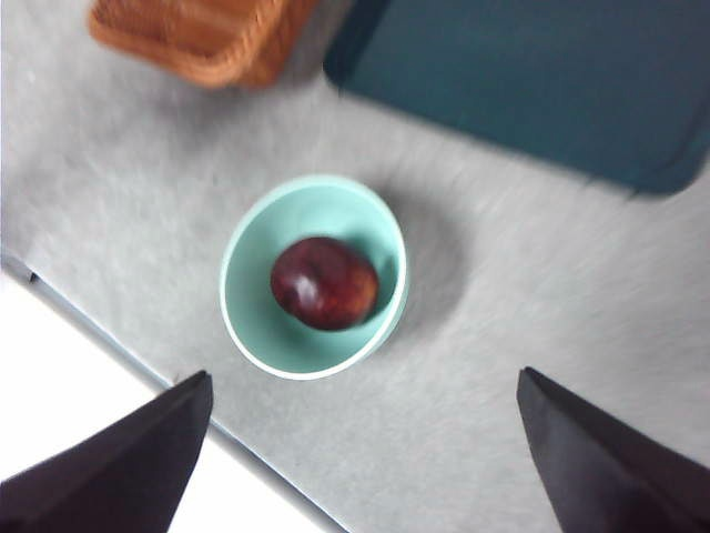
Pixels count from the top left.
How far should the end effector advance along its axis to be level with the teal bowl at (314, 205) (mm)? Approx. 219 mm.
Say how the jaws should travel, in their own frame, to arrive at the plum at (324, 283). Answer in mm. Left by 23 mm; down by 41 mm; forward by 159 mm.
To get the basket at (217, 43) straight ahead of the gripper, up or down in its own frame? Up.
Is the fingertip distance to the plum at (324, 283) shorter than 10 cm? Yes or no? No.
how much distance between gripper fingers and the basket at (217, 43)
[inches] Approx. 15.7 in.
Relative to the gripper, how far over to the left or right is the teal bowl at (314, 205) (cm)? Left by 3.3 cm.
